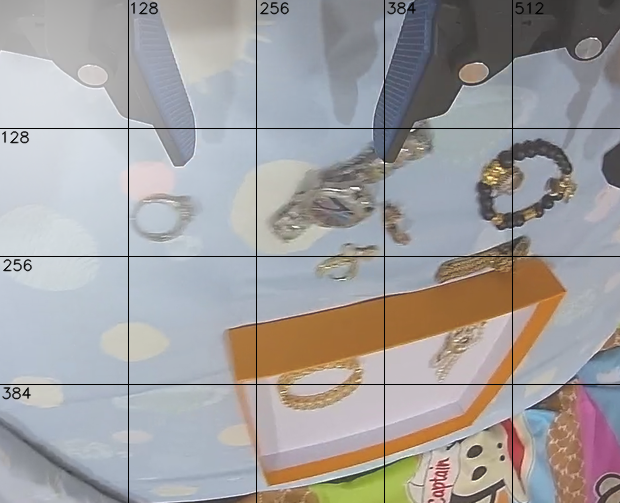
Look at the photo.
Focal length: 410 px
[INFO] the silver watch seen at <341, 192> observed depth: 154 millimeters.
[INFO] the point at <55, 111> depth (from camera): 111 millimeters.
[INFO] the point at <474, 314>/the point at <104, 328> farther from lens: The point at <474, 314>.
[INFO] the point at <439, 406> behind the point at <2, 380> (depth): 187 millimeters.
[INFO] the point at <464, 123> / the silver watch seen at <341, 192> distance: 63 millimeters.
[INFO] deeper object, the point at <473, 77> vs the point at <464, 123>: The point at <464, 123>.
